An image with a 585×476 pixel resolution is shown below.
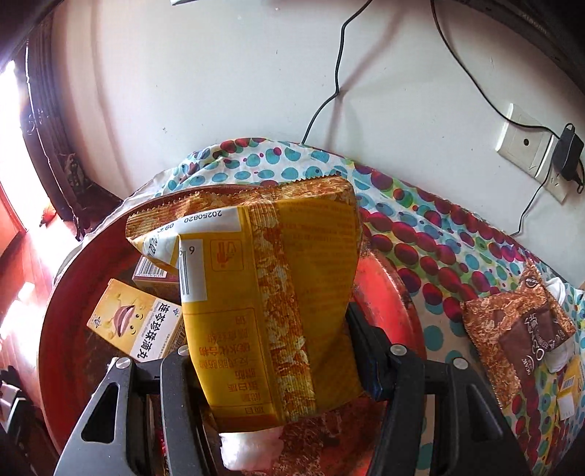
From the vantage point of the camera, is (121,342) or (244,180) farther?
(244,180)

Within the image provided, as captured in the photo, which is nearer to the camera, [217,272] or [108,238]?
[217,272]

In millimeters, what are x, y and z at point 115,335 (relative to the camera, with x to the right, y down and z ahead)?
(-130, 64, 119)

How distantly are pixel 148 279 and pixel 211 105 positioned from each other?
0.414 m

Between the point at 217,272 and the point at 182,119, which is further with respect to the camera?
the point at 182,119

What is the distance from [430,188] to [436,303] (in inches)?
8.31

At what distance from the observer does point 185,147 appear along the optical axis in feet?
1.700

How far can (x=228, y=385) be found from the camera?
6.2 cm

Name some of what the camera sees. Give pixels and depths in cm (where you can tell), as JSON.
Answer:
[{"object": "yellow medicine box", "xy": [140, 322], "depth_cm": 12.9}, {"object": "red tray", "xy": [47, 329]}, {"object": "dark red box", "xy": [152, 273], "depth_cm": 15.8}, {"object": "brown snack packet", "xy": [516, 329]}, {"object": "yellow snack bag", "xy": [270, 300], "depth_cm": 7.0}]

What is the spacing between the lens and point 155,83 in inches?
15.67

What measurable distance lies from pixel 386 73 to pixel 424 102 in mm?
67

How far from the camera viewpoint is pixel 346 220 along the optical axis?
86 millimetres

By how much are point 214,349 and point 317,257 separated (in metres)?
0.047

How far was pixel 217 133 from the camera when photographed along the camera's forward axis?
44.0 centimetres

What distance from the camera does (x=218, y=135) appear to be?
0.442 metres

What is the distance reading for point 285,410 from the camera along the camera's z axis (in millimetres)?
64

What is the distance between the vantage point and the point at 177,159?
568 mm

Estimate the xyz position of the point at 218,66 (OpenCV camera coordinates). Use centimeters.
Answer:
(-14.3, -35.5, 31.6)
